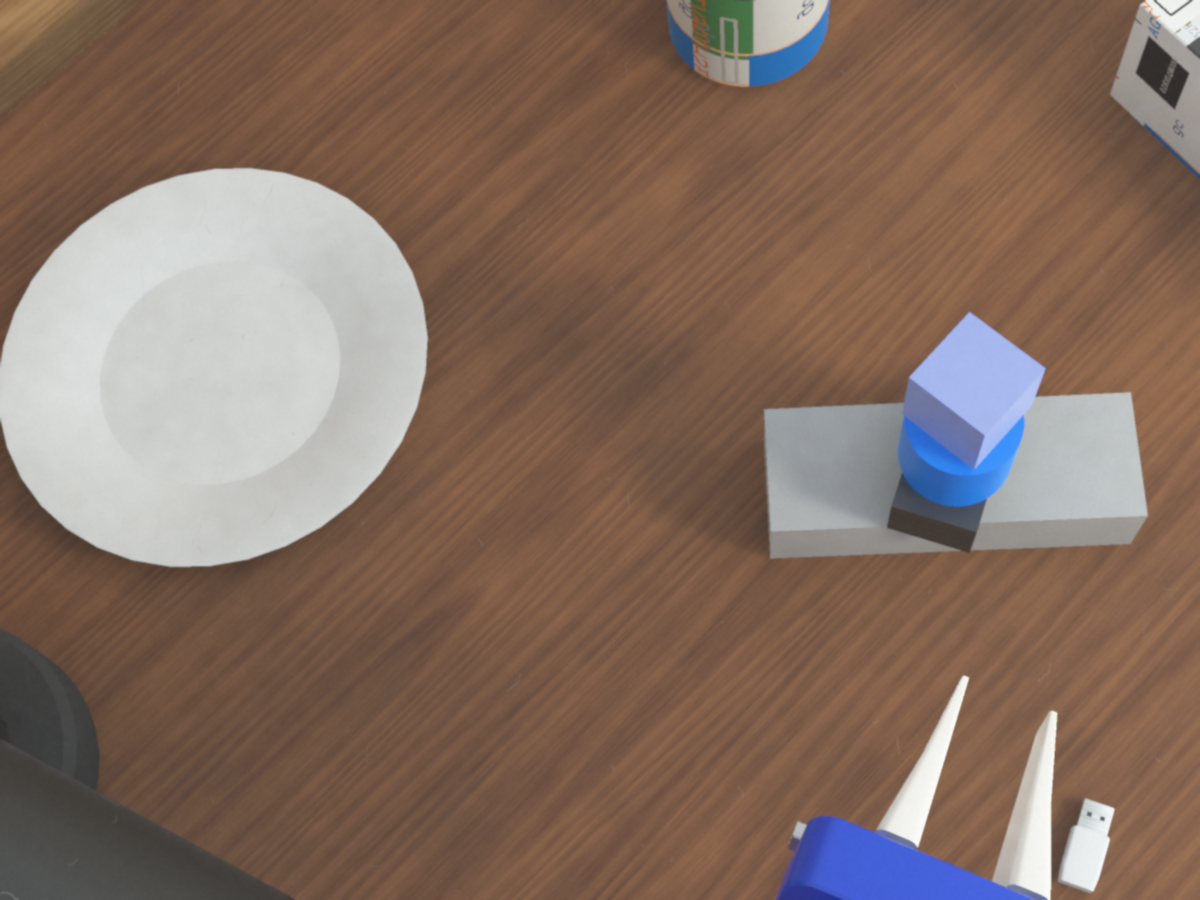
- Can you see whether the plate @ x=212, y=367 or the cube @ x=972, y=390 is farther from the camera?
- the plate
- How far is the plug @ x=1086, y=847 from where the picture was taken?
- 70.2 centimeters
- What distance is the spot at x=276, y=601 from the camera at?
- 77.5 centimeters
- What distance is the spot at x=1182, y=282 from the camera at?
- 79.5 centimeters
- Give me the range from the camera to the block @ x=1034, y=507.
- 72.5 centimeters
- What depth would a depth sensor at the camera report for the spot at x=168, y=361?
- 81.8 centimeters
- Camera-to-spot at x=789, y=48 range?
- 82.2 centimeters
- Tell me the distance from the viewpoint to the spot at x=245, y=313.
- 82.4 centimeters
